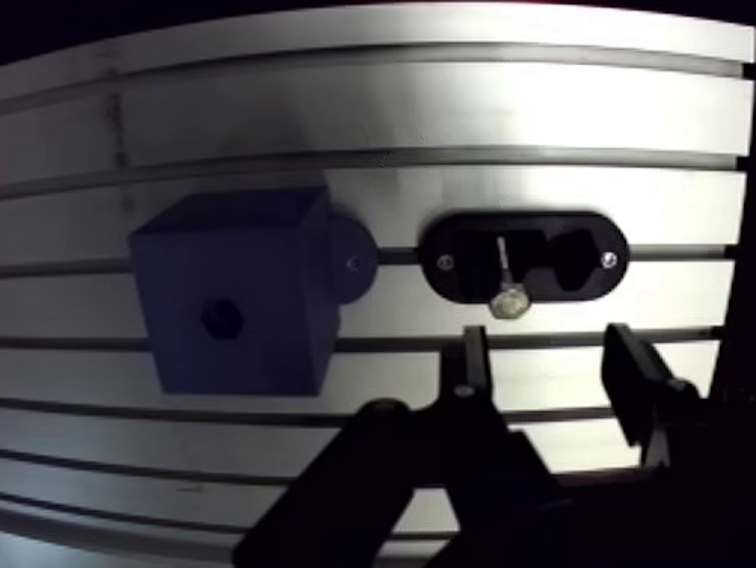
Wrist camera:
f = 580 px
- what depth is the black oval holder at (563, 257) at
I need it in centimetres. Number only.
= 25.6
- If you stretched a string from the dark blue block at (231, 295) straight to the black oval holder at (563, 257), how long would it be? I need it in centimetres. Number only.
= 14.3
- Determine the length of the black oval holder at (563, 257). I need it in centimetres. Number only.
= 10.3
